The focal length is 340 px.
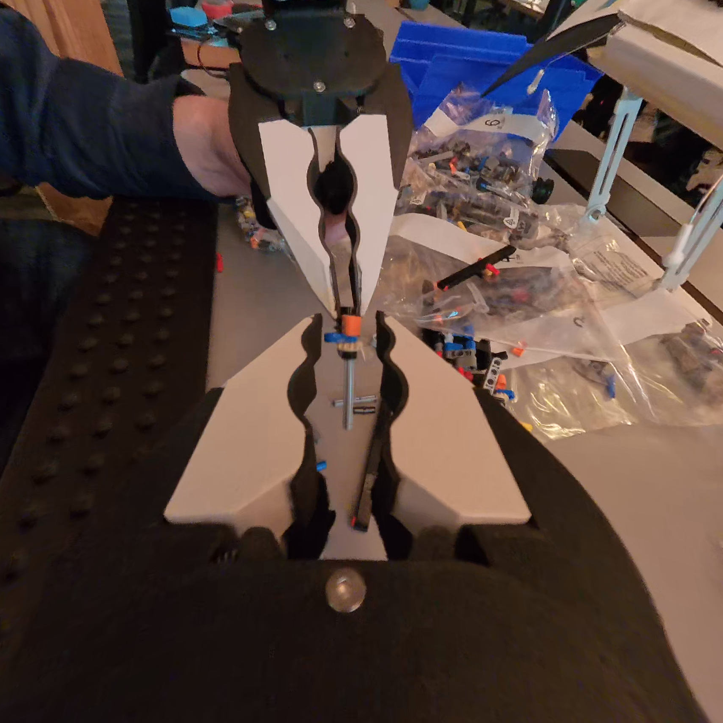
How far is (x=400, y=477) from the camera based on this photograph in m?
0.07

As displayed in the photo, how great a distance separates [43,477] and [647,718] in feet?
0.79

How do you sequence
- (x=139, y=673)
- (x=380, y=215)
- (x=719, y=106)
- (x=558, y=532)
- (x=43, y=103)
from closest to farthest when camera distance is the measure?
(x=139, y=673) < (x=558, y=532) < (x=380, y=215) < (x=719, y=106) < (x=43, y=103)

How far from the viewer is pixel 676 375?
0.31 m

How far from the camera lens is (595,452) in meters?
0.26

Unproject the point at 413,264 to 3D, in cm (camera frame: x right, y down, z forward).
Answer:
(5.0, -9.5, 33.3)

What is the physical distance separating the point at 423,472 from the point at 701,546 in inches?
10.64

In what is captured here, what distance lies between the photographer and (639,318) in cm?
32.3

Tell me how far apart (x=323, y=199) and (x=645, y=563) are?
0.959ft

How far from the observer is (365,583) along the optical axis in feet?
0.17

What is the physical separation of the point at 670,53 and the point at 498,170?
20.6 cm

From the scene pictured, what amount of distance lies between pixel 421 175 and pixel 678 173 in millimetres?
2183

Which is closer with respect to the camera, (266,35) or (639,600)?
(639,600)

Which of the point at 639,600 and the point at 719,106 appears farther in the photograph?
the point at 719,106

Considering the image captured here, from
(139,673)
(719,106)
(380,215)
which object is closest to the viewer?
(139,673)

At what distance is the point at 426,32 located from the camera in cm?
61.1

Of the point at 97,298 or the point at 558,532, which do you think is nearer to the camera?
the point at 558,532

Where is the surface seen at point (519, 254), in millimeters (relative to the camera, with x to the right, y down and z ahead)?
(154, -105, 339)

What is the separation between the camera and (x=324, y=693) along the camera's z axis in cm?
4.1

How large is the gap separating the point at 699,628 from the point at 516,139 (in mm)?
515

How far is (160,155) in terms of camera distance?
10.86 inches

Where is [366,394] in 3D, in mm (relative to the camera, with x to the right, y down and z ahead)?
(3, 24, 258)

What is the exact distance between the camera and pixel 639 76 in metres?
0.29
